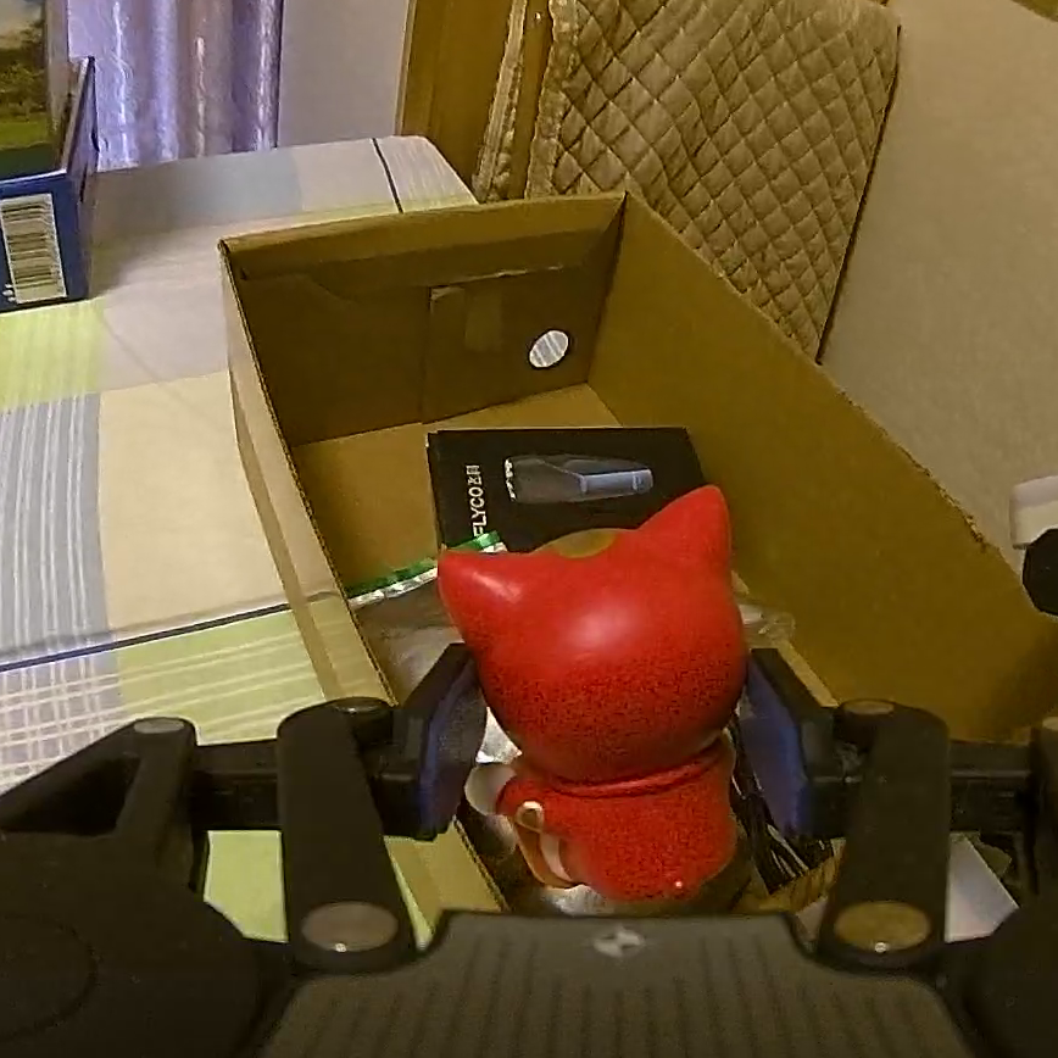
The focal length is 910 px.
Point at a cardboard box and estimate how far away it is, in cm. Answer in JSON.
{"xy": [368, 330], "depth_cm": 42.1}
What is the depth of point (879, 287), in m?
0.943
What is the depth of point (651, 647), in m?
0.124
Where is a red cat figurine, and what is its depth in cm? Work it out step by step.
Location: (605, 644)
Opposite edges: (511, 737), (743, 679)
Size in the image = √((743 − 511)² + (737 − 679)²) = 239 px
True size ≈ 3.5 cm
Distance from the camera = focal length × true size / size in the image = 910 × 3.5 / 239 = 13.3 cm
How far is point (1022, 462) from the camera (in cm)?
80.9
